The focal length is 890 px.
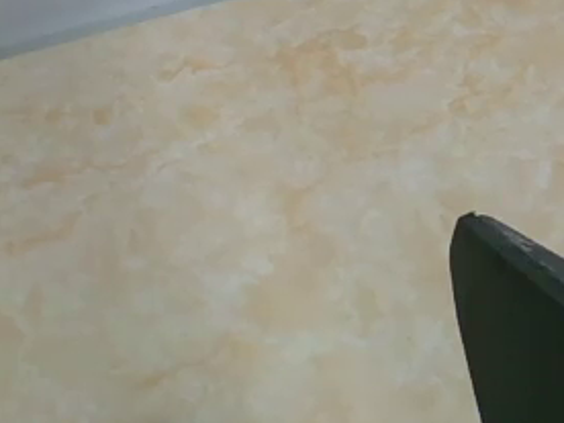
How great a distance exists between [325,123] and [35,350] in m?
0.259

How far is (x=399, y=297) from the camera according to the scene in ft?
1.855

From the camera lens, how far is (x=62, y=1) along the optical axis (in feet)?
2.348

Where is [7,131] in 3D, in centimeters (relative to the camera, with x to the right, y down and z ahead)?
(-20.8, -6.0, 64.9)

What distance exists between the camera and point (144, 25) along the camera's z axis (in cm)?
71.5

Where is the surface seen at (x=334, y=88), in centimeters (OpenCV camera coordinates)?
(3.8, -9.3, 66.9)

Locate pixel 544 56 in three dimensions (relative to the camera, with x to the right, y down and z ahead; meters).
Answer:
(0.197, -0.119, 0.684)

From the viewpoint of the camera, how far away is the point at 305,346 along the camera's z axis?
0.547 m

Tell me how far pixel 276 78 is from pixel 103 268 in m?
0.204

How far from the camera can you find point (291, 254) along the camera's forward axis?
1.918 feet

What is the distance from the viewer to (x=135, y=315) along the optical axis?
1.837 feet

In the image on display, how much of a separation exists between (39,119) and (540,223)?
1.193 feet

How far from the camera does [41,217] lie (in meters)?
0.603

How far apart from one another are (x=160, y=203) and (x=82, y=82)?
138 millimetres

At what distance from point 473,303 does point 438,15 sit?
605mm

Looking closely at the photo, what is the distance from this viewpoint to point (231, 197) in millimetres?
612

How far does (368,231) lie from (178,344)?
5.73 inches

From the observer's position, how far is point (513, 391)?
12.5cm
